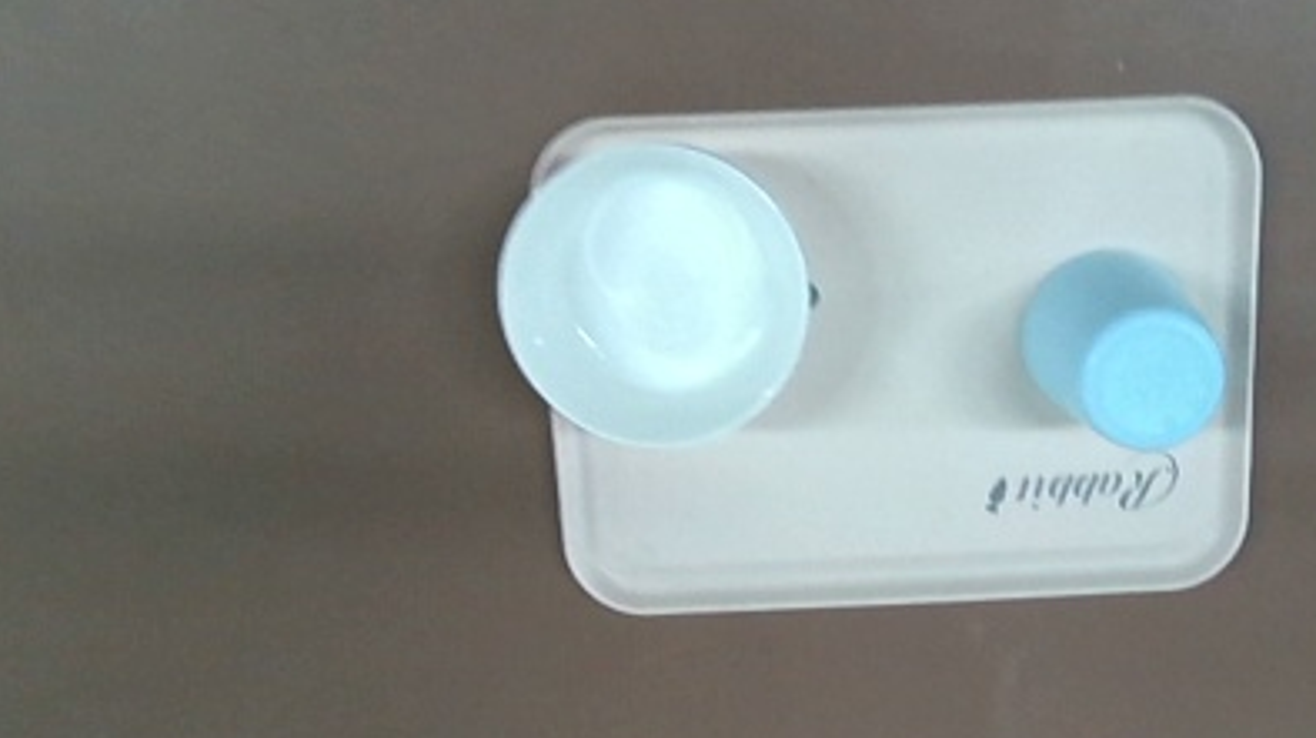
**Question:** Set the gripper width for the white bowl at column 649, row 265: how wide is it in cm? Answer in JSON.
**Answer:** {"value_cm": 12.0}

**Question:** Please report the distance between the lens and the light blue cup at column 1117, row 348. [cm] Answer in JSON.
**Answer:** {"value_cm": 47.9}

